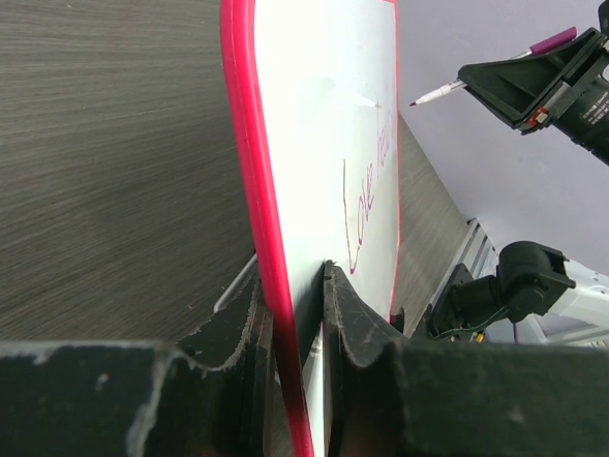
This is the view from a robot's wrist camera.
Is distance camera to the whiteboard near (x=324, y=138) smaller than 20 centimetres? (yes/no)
yes

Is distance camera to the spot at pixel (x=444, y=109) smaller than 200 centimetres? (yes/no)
yes

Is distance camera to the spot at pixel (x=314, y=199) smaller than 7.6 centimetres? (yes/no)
no

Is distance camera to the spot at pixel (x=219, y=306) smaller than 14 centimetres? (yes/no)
no

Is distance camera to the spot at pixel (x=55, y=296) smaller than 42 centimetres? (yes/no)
yes

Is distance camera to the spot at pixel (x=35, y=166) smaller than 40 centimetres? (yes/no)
yes

